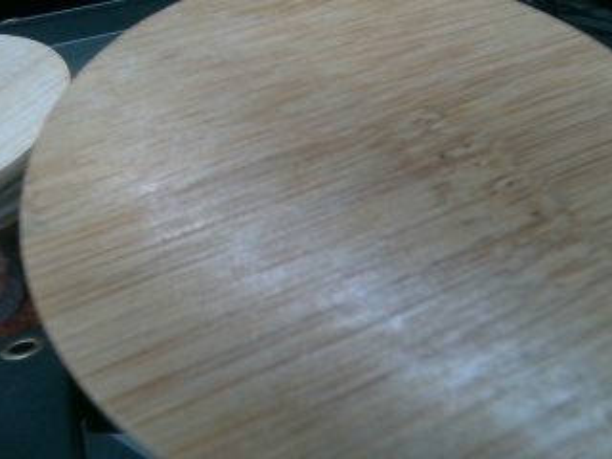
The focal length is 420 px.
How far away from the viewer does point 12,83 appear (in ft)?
0.313

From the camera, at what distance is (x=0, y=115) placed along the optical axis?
88mm

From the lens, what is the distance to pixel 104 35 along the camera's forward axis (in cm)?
26.6

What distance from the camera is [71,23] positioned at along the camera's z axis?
0.257 m

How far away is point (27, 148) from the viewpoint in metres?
0.082

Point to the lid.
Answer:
[375, 238]
